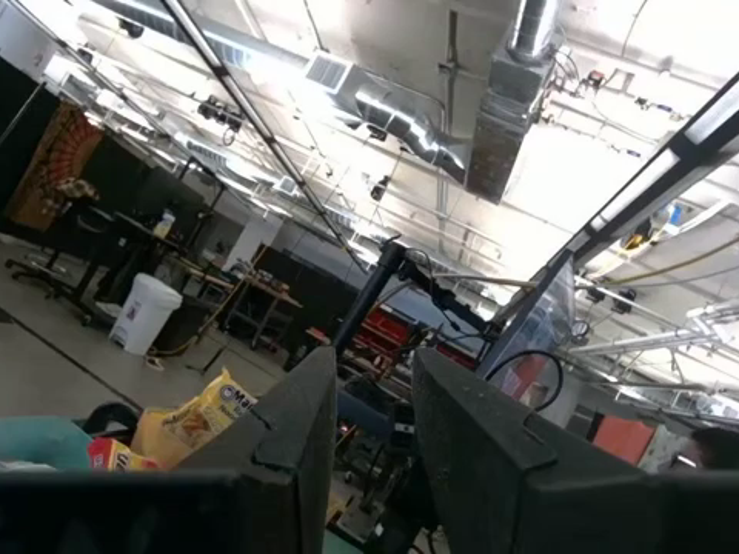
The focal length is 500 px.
Of the spot at (188, 448) and the spot at (57, 434), the one with the larger depth is the spot at (188, 448).
The straight-line distance between the spot at (171, 419) and the spot at (596, 454) is sixty-five centimetres.
The spot at (188, 448) and the spot at (377, 191) are four hundred seventy-five centimetres apart.
The spot at (596, 454) has a depth from the camera of six centimetres.
